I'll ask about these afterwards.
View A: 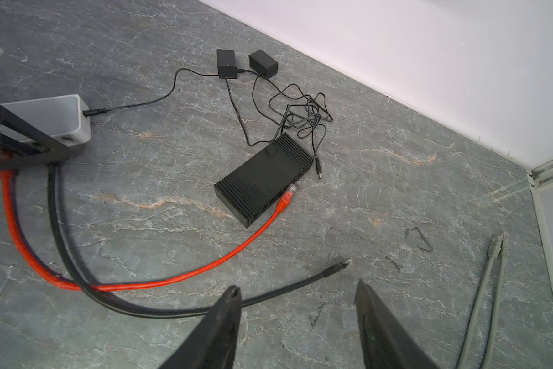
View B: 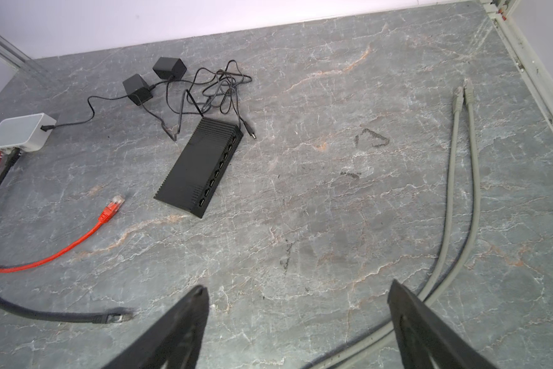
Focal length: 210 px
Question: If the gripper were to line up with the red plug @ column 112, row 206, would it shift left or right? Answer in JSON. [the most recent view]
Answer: {"answer": "left"}

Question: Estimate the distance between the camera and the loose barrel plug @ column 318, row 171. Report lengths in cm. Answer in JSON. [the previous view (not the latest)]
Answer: {"answer_cm": 35.3}

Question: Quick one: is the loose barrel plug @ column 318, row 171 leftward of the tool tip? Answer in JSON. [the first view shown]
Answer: {"answer": false}

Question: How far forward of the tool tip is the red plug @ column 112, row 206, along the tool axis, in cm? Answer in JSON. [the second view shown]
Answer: {"answer_cm": 20.5}

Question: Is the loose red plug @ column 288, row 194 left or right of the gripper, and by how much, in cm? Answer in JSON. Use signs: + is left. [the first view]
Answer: {"left_cm": 1.2}

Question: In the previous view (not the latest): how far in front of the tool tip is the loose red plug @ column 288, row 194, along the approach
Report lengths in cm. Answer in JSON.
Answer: {"answer_cm": 21.1}

